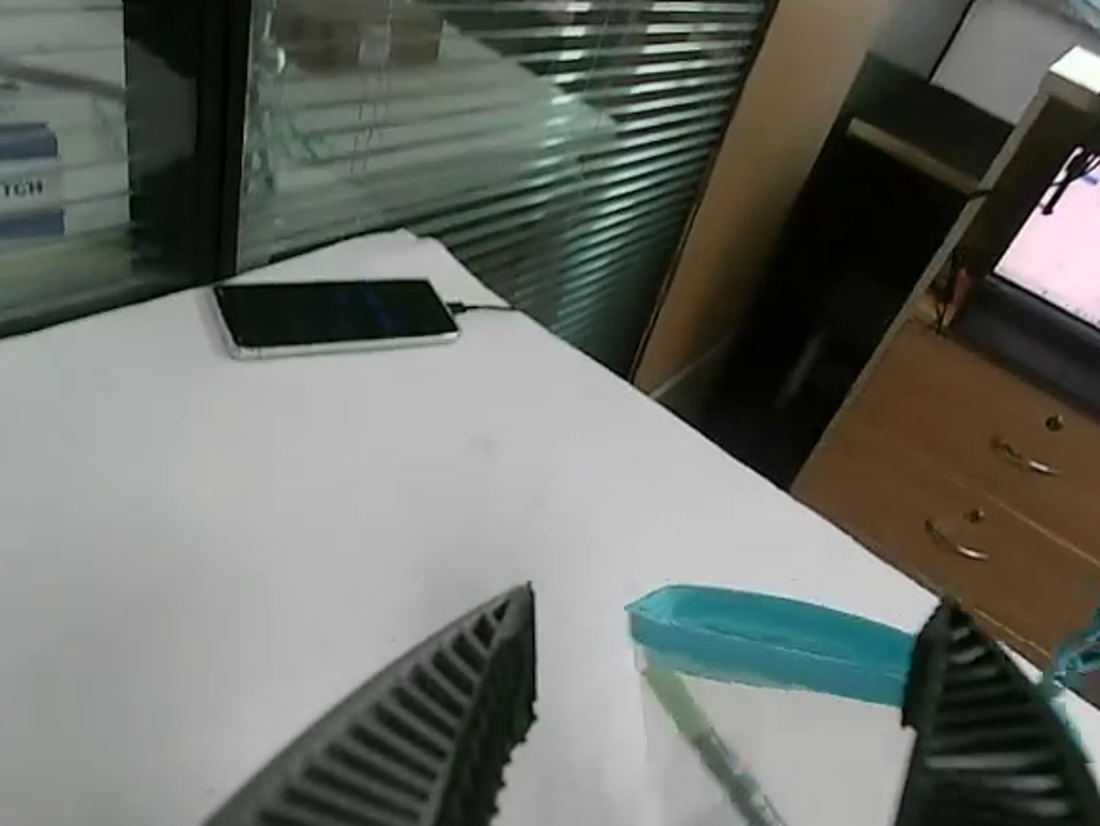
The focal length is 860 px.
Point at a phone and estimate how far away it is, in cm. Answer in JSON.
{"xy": [333, 314], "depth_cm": 64.4}
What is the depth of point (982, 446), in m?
1.271
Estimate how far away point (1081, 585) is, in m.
1.266
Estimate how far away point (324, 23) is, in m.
0.640
